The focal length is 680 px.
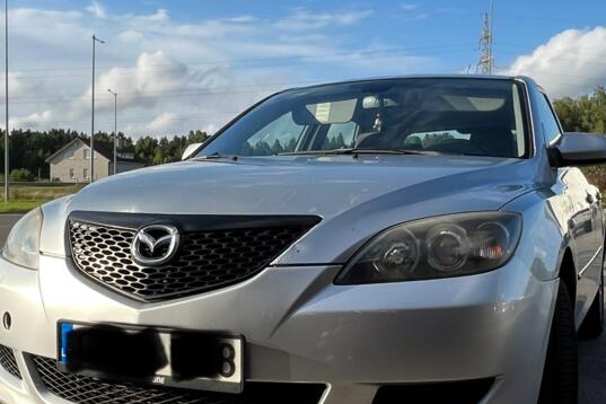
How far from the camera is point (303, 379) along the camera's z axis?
188 cm

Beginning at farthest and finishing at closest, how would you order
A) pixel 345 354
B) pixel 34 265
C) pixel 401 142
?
1. pixel 401 142
2. pixel 34 265
3. pixel 345 354

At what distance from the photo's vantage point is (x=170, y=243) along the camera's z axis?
6.67ft

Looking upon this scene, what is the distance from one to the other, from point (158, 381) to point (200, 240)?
43 cm

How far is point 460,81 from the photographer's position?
364 cm

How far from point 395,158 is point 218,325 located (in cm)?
118

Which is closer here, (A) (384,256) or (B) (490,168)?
(A) (384,256)

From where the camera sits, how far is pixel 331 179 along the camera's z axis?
226cm

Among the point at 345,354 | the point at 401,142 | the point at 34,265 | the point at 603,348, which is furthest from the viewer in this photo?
the point at 603,348

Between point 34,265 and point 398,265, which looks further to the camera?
point 34,265

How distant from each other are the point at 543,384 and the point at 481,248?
542mm

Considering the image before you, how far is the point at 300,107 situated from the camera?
3810 millimetres

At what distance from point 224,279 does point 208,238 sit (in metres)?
0.14

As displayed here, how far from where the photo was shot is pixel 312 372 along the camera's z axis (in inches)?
73.7

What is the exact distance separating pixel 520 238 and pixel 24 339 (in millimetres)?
1635

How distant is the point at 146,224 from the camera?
82.5 inches

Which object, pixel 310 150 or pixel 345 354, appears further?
pixel 310 150

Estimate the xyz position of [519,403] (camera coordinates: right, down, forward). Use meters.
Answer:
(0.63, 0.58, 1.94)

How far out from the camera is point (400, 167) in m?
2.47

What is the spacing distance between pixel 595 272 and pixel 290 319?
2777 mm

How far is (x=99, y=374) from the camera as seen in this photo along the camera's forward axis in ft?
6.81

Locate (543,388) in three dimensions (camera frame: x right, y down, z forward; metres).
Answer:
(0.77, 0.60, 2.15)

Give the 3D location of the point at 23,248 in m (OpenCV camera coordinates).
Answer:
(-1.00, 0.17, 2.43)
